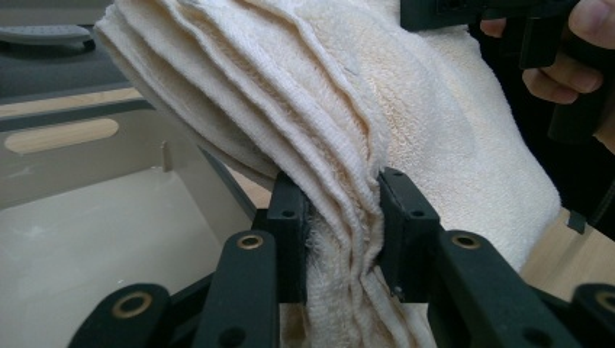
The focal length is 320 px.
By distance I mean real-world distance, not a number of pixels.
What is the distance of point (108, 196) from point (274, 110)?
0.315m

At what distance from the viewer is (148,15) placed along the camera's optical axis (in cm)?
8.6

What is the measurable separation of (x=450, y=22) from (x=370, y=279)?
0.506ft

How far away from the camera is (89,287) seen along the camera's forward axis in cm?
25.7

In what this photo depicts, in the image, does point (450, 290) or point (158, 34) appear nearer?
point (450, 290)

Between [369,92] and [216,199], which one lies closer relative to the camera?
[369,92]

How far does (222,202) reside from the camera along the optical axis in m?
0.277

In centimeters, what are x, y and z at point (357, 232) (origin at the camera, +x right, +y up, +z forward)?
(1.4, -1.6, 8.6)

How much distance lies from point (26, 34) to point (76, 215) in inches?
64.59

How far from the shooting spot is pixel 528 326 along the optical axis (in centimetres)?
4.7

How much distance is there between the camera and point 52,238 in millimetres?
280

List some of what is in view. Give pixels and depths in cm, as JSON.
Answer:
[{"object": "towel", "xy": [341, 218], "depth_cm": 8.7}]

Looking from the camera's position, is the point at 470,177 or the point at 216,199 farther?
the point at 216,199

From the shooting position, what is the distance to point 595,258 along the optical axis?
40.0 cm

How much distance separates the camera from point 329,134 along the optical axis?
82mm

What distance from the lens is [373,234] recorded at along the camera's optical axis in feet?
0.289

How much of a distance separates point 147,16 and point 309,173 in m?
0.062

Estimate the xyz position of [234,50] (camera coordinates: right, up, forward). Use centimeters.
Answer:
(-1.9, 3.2, 8.1)
